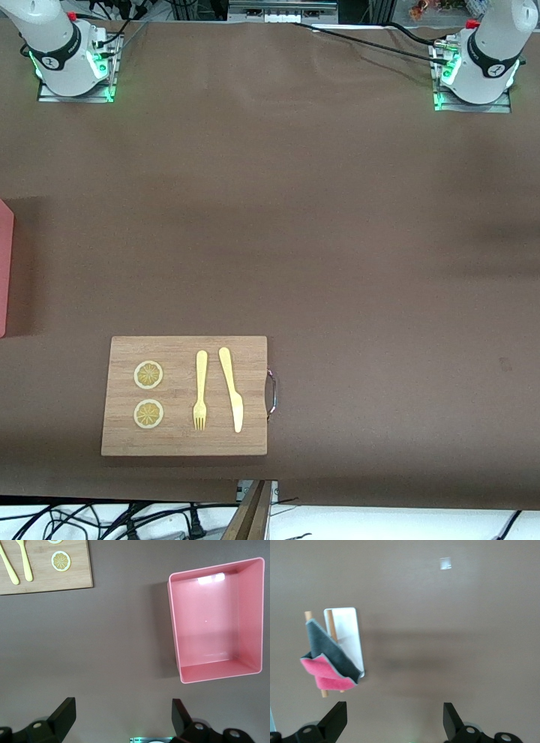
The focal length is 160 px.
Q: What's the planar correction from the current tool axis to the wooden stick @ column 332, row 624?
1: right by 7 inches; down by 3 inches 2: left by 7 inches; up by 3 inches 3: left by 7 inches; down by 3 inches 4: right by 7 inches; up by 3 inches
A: 2
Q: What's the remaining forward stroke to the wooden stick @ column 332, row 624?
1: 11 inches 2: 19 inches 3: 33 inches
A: 1
